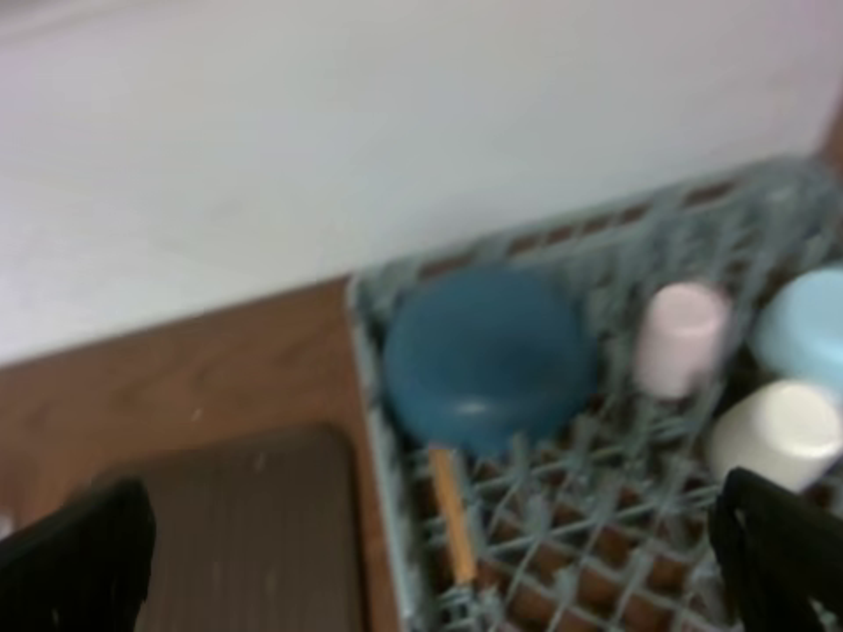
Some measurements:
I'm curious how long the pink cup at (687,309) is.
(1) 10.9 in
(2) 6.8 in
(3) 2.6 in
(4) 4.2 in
4
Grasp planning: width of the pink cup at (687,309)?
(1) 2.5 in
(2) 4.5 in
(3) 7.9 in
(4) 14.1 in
1
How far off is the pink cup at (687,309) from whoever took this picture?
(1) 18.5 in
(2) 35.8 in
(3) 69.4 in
1
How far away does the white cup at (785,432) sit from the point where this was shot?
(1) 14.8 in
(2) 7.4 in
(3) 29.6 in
1
